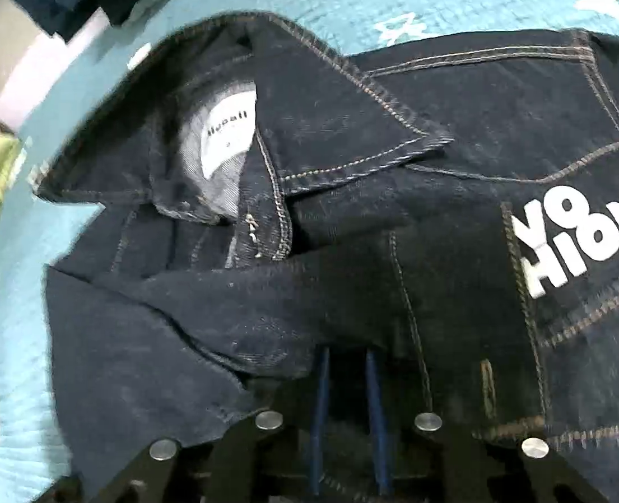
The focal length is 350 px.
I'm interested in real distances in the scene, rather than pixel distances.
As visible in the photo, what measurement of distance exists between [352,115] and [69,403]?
0.897 ft

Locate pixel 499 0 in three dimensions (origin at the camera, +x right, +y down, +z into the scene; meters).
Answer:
(0.126, -0.181, 0.168)

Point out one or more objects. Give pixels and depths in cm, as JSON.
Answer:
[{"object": "collar", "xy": [322, 90], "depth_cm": 16.5}]

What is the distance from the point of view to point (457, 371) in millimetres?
107

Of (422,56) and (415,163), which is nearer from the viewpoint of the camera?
(415,163)

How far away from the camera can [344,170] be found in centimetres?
14.3

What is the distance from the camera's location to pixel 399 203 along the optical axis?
0.444ft

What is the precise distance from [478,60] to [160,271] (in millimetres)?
222

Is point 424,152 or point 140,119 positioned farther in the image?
point 140,119

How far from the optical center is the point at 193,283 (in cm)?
17.0

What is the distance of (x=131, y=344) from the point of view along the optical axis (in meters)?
0.187

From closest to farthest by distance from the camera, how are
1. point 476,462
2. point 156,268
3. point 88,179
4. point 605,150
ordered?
point 476,462 < point 605,150 < point 88,179 < point 156,268

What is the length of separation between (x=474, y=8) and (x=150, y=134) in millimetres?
236

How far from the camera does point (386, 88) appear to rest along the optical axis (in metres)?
0.169

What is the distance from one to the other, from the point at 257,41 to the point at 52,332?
10.66 inches

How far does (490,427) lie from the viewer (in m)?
0.094

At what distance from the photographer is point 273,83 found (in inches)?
7.06

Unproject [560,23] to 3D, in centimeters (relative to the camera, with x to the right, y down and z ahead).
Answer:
(15.7, -15.4, 14.3)
